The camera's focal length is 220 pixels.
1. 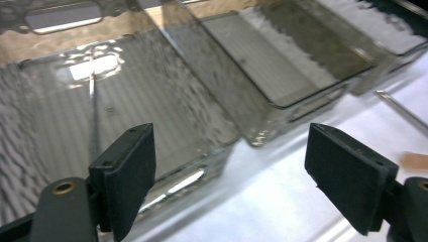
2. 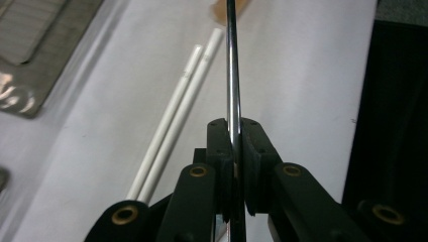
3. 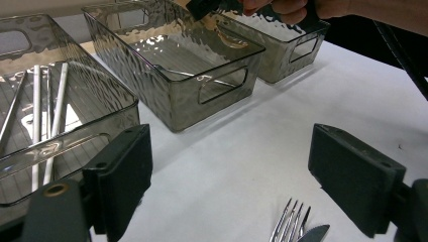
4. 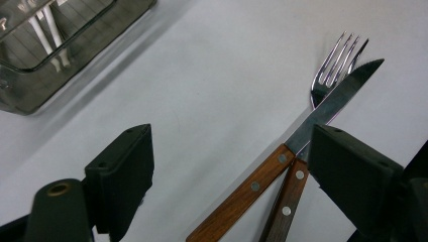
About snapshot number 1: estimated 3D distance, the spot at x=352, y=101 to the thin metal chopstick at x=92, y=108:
34.8 centimeters
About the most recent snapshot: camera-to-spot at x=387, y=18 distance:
18.9 centimeters
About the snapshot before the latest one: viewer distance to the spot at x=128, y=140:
8.0 centimeters
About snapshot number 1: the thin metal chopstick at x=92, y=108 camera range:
25.1 centimeters
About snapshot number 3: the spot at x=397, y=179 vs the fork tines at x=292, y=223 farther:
The fork tines at x=292, y=223
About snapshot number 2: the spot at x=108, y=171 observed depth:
16.8 centimeters
